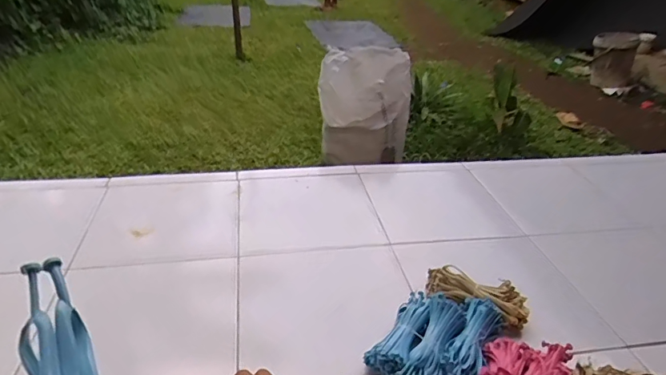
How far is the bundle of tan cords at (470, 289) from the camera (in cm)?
104.4
